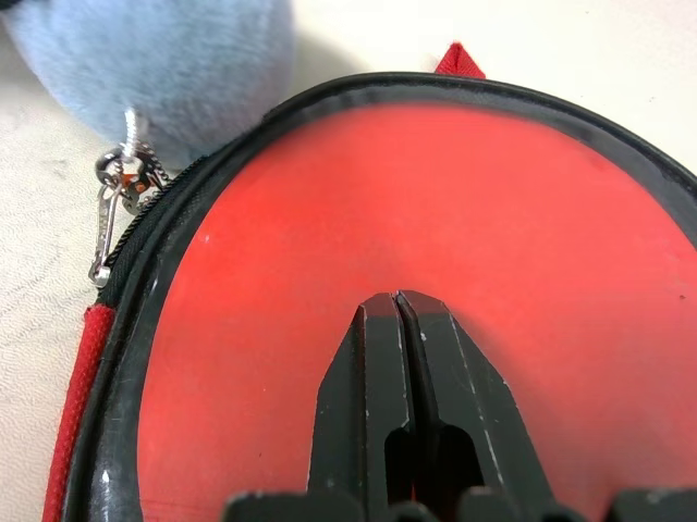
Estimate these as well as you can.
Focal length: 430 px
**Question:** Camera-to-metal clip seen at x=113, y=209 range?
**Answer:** 11.1 cm

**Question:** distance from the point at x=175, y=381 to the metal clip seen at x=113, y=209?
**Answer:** 5.0 cm

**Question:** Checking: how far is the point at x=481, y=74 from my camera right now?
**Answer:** 16.8 cm

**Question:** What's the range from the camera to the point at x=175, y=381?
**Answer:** 9.2 cm

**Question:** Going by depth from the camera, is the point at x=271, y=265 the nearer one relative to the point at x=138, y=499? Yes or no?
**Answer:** no

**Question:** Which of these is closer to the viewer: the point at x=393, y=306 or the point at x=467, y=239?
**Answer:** the point at x=393, y=306

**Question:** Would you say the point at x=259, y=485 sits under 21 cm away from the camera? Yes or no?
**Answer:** yes

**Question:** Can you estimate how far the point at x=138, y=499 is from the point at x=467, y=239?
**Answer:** 9.5 cm

